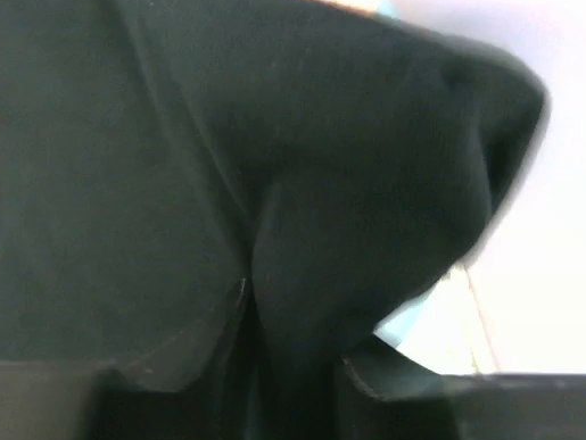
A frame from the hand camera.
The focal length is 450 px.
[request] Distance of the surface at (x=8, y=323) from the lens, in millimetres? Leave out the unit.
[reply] 215
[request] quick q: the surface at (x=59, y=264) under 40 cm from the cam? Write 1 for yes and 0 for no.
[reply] 1
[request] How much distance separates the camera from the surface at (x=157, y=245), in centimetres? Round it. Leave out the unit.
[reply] 20
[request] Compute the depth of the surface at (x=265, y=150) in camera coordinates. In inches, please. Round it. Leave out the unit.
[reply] 6
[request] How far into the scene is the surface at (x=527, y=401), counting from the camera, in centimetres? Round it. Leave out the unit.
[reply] 3
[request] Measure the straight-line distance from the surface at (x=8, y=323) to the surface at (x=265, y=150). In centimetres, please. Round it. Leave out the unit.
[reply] 16
